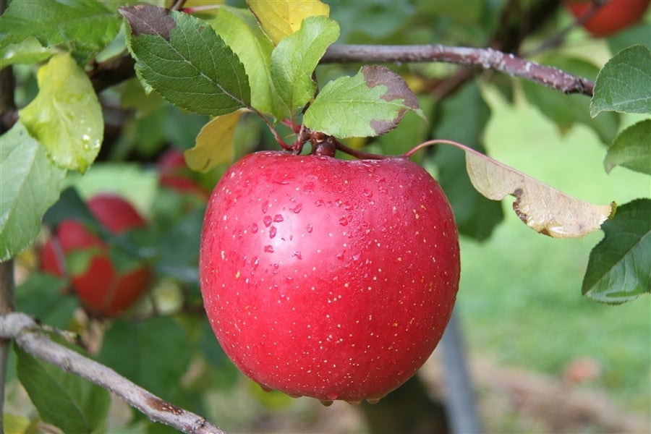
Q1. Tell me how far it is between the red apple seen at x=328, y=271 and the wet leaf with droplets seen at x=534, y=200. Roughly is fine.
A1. 0.07 meters

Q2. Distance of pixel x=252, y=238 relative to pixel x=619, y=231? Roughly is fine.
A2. 0.12 meters

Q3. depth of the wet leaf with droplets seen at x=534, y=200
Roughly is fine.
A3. 0.34 meters

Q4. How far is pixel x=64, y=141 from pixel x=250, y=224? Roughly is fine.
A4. 0.08 meters

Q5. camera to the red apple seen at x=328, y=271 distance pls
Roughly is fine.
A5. 0.33 meters

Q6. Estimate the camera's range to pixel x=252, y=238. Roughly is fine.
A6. 0.33 meters

